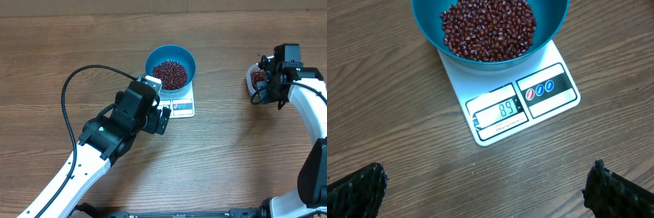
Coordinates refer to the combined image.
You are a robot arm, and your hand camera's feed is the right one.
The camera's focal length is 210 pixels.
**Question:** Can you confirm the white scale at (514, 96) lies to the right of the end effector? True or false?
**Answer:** true

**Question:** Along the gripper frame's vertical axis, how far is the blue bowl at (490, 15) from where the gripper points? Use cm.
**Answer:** up by 5.0

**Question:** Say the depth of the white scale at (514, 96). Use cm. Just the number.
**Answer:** 28.1

